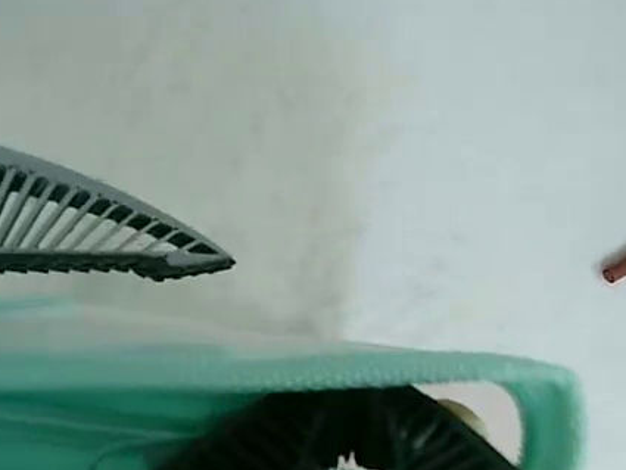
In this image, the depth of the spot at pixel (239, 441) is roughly 10 cm.
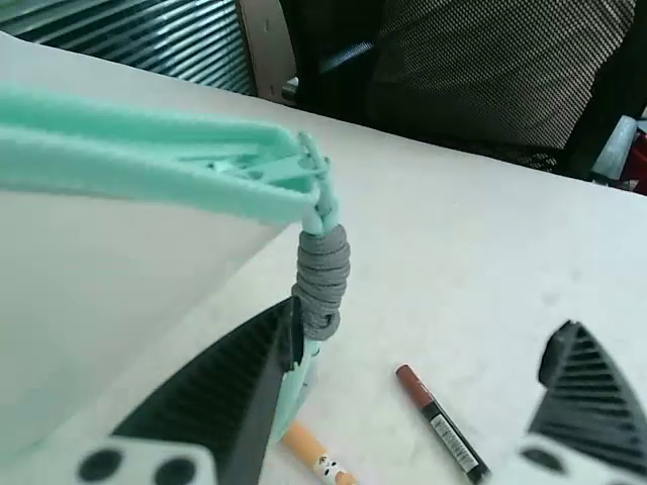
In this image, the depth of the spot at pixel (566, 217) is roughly 37 cm.
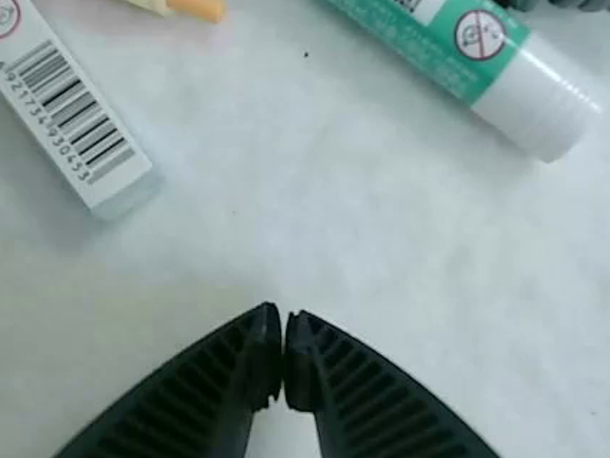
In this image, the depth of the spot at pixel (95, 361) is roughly 14 cm.
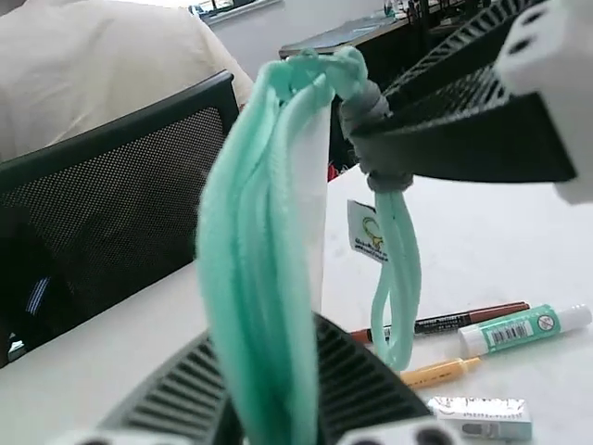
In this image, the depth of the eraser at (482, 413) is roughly 23 cm.
